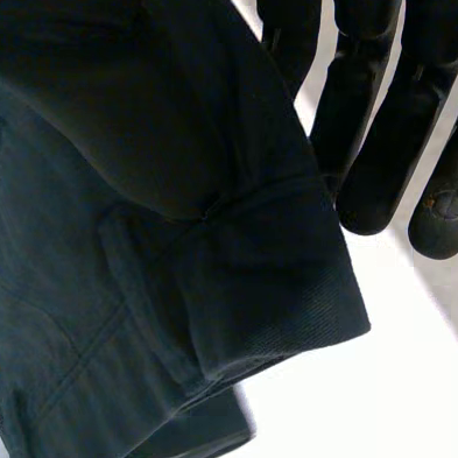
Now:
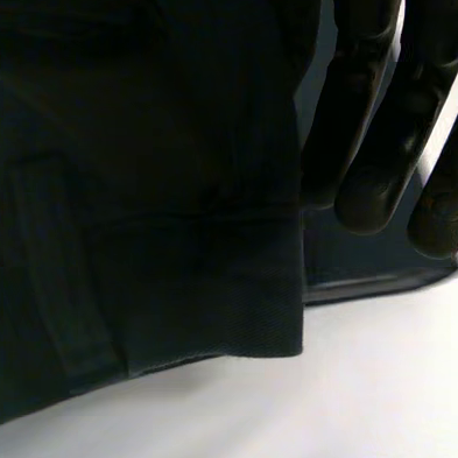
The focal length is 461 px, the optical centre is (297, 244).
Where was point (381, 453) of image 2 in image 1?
out of view
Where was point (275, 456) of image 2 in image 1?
out of view
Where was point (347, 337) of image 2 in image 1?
out of view
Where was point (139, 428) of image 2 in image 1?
out of view
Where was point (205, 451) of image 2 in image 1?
out of view
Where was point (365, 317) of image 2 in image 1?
out of view
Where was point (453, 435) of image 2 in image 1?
out of view
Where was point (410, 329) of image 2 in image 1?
out of view
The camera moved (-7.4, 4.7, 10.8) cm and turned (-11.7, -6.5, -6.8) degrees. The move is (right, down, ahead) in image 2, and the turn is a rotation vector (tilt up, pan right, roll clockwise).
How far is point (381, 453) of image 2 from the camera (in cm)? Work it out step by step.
In image 1: out of view, so can't triangulate
Estimated depth ≈ 24.7 cm
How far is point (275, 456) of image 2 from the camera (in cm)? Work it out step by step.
In image 1: out of view, so can't triangulate
Estimated depth ≈ 20.8 cm
